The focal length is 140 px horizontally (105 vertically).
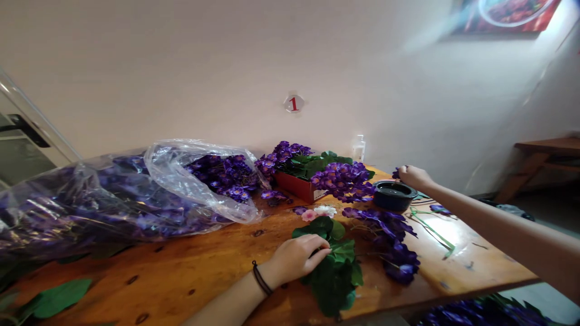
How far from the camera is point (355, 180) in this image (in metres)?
0.363

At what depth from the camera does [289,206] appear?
0.492m

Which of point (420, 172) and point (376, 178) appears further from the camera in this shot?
point (376, 178)

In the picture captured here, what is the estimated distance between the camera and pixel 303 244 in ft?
0.829

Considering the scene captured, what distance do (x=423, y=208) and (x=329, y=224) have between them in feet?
1.050

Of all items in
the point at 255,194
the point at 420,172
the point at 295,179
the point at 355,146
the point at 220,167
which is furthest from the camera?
the point at 355,146

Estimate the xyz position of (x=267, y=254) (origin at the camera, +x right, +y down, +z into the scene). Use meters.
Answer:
(-0.050, 0.272, 0.321)

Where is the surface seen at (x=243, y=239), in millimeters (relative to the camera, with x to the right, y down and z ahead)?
(-119, 261, 366)

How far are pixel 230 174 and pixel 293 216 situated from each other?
1.160 feet

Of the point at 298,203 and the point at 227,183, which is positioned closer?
the point at 298,203

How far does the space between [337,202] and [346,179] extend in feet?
0.594

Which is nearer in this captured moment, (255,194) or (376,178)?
(255,194)

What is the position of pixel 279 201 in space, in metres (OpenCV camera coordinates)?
(-0.037, 0.184, 0.516)

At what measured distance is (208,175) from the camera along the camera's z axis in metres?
0.604

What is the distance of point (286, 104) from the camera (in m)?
0.676

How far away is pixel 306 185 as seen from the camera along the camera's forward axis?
1.536ft

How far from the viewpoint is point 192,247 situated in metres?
0.356

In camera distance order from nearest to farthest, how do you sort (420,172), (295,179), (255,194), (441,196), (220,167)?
1. (441,196)
2. (420,172)
3. (295,179)
4. (255,194)
5. (220,167)

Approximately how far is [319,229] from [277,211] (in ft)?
0.565

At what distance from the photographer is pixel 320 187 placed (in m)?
0.408

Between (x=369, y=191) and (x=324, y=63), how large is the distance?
29.19 inches

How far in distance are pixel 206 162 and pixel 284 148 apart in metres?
0.344

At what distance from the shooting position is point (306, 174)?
1.703 feet
